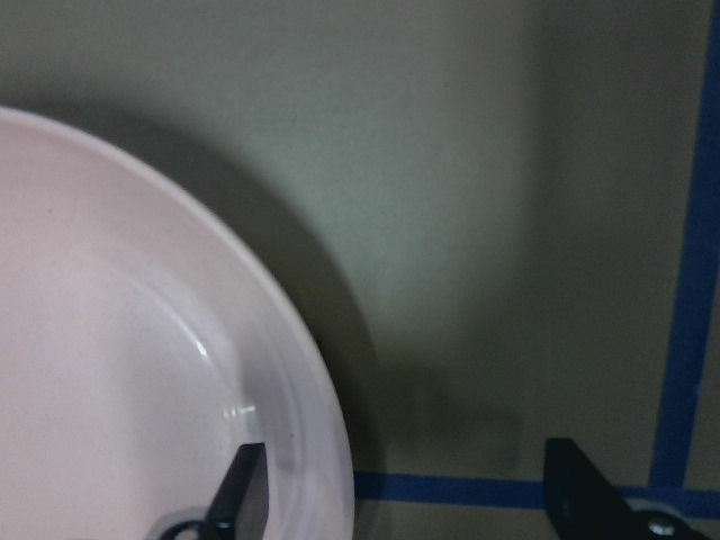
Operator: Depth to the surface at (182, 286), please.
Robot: 0.152 metres
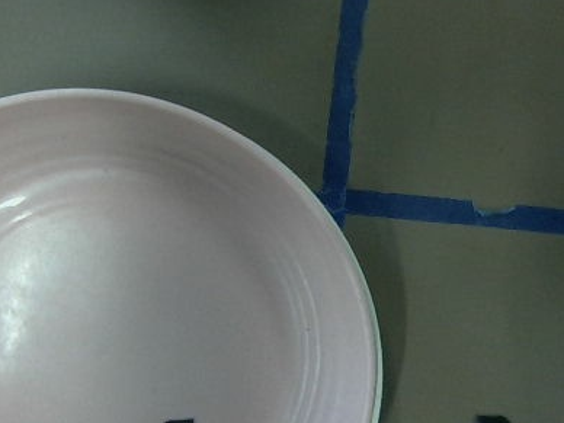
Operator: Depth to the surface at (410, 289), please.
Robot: 0.276 metres
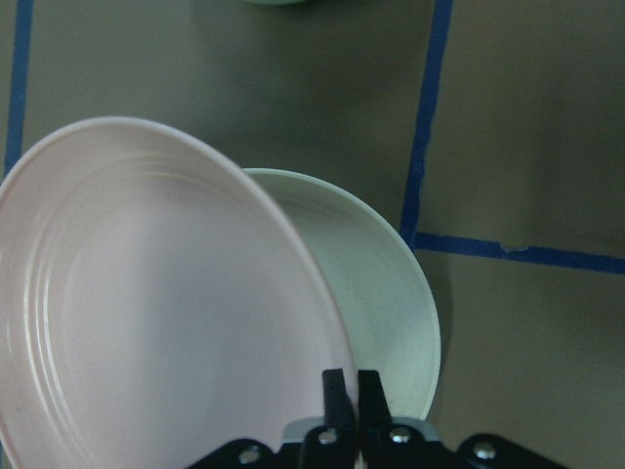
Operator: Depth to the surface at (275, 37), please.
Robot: 0.251 metres
